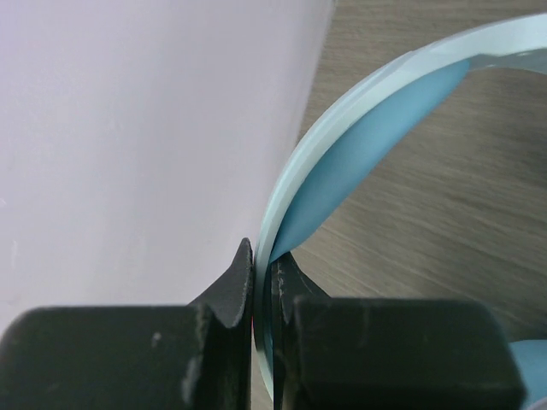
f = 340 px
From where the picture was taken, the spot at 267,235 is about 11.7 cm away.
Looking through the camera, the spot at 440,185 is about 20.5 cm away.
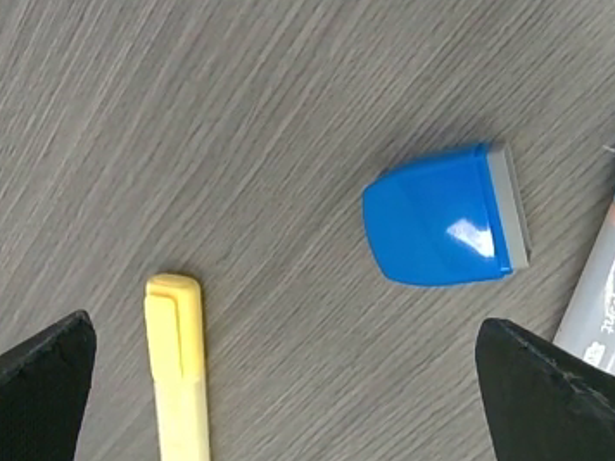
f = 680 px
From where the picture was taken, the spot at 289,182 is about 25.7 cm away.
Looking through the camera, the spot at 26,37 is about 28.0 cm away.
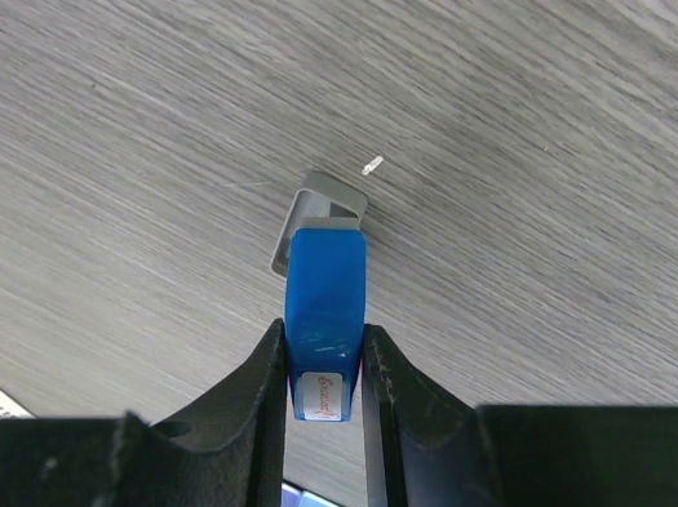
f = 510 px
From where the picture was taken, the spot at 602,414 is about 3.5 cm away.
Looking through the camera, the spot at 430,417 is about 7.9 cm away.
